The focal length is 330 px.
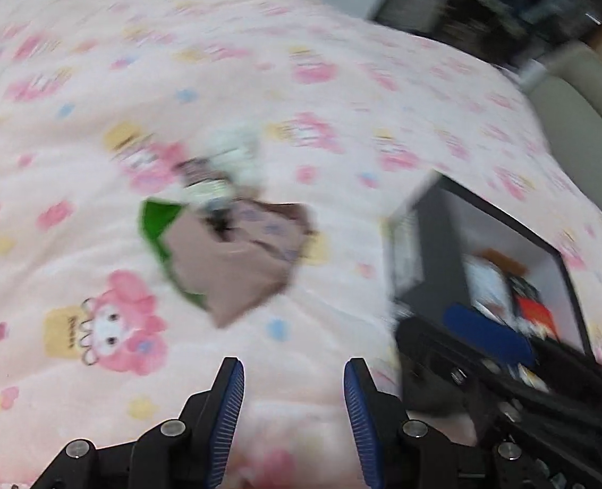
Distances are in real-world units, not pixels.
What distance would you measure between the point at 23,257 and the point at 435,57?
1142mm

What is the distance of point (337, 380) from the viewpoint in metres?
0.248

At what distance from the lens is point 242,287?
0.241 meters

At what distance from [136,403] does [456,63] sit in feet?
3.938

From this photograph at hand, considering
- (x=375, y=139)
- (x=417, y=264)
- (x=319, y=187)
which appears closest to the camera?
(x=417, y=264)

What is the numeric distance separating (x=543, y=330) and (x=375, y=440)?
0.442 metres

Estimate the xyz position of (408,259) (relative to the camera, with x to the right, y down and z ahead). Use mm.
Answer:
(116, 15, 339)

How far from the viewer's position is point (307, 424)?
21.9 centimetres

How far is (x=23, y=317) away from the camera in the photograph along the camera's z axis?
6.90 inches

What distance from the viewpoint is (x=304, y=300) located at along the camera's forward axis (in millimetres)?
280

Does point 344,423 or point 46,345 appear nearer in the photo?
point 46,345

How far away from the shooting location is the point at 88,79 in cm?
30.5

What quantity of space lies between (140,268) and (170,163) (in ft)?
0.451

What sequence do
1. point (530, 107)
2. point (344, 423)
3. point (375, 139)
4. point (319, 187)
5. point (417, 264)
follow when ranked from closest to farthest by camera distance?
1. point (344, 423)
2. point (417, 264)
3. point (319, 187)
4. point (375, 139)
5. point (530, 107)

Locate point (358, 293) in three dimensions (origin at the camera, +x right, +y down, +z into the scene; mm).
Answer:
(56, 47, 313)

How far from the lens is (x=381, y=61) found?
0.637m

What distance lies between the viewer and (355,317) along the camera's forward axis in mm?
293

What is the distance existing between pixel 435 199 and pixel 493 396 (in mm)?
273

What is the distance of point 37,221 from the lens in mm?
212

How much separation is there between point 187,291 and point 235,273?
39 millimetres

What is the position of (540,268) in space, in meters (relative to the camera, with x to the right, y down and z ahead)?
(0.401, 0.028, 0.441)
